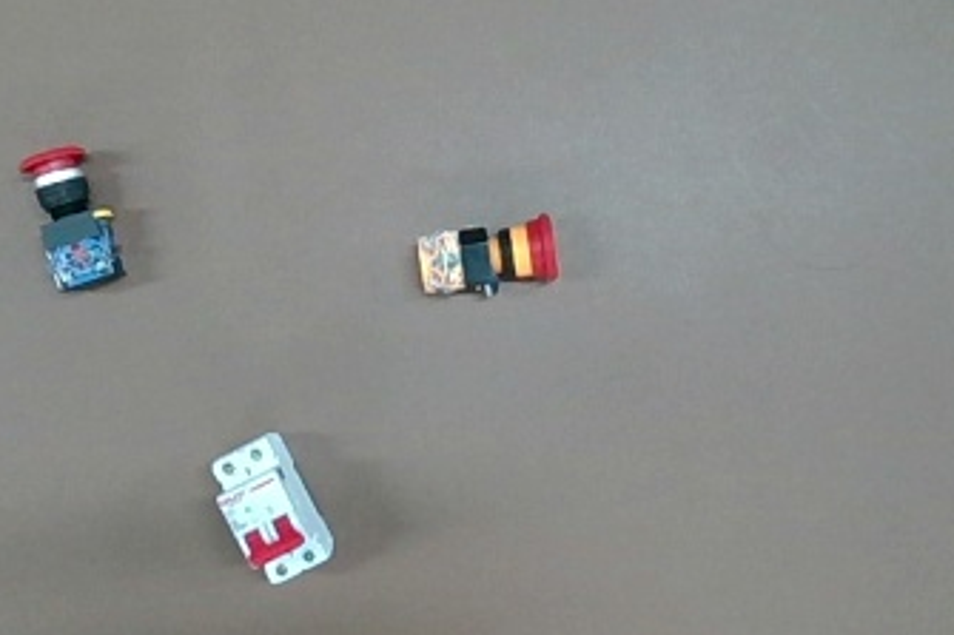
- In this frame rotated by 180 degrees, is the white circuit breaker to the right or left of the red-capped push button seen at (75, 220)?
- Left
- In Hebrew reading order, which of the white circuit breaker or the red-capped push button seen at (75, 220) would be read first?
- The white circuit breaker
